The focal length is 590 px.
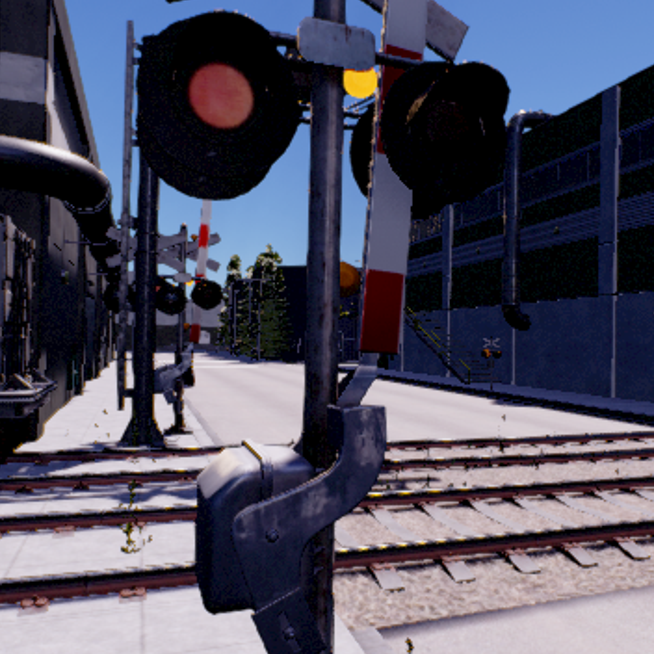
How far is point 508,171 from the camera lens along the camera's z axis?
34.2m

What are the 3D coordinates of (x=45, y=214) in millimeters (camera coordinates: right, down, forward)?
(-6350, -2531, 13740)

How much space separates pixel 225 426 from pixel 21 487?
29.9ft

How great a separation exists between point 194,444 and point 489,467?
251 inches

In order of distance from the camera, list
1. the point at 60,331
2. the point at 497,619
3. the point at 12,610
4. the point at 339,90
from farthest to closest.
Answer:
1. the point at 60,331
2. the point at 497,619
3. the point at 12,610
4. the point at 339,90

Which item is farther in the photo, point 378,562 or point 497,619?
point 378,562

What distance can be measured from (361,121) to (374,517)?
597cm

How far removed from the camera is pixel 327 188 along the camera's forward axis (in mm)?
3184

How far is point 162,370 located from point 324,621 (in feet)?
39.6

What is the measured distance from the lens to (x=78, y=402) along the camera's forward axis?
847 inches

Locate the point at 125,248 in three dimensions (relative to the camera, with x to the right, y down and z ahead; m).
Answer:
(-4.22, -1.65, 12.68)

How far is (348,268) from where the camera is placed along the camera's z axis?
327 cm

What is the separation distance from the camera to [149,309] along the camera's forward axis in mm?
12996

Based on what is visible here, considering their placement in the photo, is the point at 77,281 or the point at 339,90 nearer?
the point at 339,90

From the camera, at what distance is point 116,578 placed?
550 centimetres

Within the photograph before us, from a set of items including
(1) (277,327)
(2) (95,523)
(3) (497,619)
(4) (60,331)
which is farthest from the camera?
(1) (277,327)

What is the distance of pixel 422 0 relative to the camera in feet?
11.3

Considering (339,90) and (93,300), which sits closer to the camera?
(339,90)

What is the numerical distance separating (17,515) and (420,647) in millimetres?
4964

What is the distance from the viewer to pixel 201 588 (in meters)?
2.92

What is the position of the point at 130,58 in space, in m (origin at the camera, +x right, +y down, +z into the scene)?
(-4.11, -5.65, 12.79)

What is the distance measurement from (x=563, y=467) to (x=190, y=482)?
24.8 ft

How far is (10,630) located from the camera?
15.6ft
